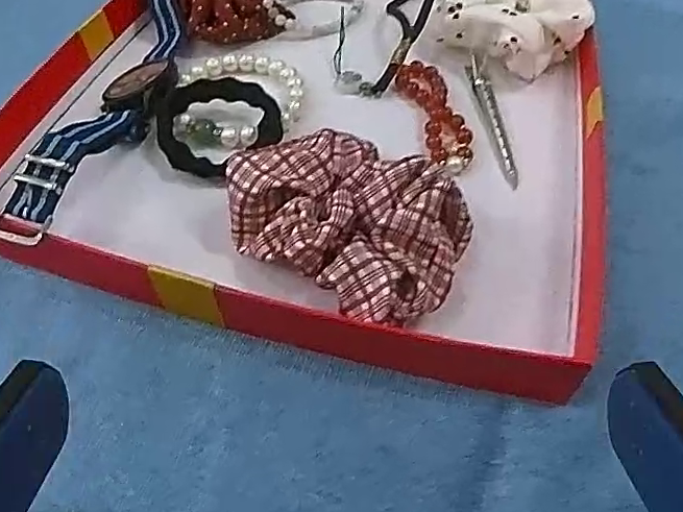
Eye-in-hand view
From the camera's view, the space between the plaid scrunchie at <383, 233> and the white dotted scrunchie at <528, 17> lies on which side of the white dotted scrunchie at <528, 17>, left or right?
left
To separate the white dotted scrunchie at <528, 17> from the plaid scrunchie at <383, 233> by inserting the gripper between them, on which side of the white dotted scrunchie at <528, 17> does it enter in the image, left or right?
left
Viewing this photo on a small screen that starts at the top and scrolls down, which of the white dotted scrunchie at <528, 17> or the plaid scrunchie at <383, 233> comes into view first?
the white dotted scrunchie
